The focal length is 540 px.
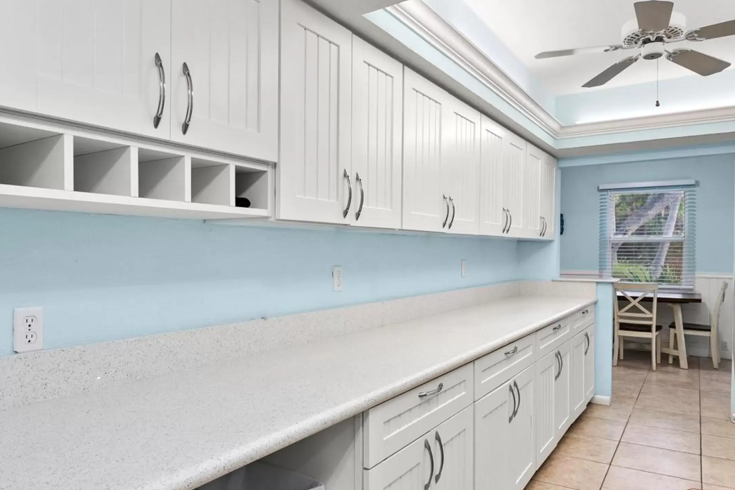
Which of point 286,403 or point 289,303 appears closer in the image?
point 286,403

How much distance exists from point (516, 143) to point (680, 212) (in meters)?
3.62

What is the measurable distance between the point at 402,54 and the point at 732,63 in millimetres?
2981

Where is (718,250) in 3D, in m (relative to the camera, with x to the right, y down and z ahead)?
(3.98, 0.06, 6.12)

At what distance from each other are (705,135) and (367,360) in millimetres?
3483

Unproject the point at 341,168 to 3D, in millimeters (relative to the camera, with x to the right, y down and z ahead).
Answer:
(-100, -294, 2056)

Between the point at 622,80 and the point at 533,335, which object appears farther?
the point at 622,80

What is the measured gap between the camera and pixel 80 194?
1217mm

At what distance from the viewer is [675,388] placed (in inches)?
194

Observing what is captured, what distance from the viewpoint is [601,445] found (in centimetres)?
353

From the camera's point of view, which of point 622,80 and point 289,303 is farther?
point 622,80

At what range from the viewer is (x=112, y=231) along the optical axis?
159cm

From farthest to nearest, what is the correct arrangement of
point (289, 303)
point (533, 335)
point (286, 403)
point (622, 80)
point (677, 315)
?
point (677, 315)
point (622, 80)
point (533, 335)
point (289, 303)
point (286, 403)

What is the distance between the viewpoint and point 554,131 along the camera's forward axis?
433 cm

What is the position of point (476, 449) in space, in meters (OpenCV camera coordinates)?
(0.43, 0.79, 2.12)

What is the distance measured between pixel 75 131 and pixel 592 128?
398cm

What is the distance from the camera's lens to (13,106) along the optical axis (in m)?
1.08

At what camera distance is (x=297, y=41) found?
72.1 inches

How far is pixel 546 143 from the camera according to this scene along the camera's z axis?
427 cm

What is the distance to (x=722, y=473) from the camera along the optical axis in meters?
3.16

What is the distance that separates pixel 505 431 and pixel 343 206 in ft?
4.12

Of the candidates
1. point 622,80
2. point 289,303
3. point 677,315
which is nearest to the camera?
point 289,303

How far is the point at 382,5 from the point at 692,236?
5.81 metres
